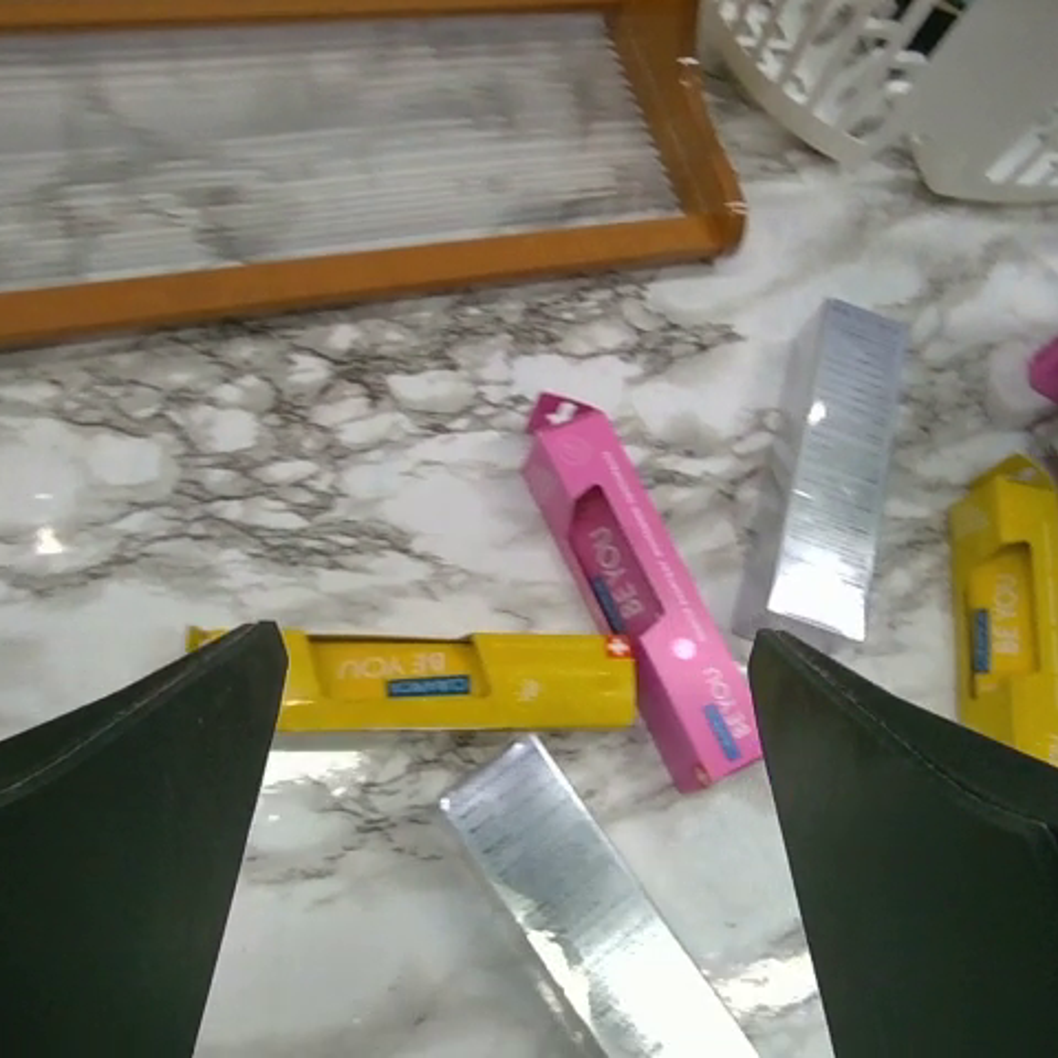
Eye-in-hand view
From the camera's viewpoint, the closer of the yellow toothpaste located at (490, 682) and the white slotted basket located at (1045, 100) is the yellow toothpaste.
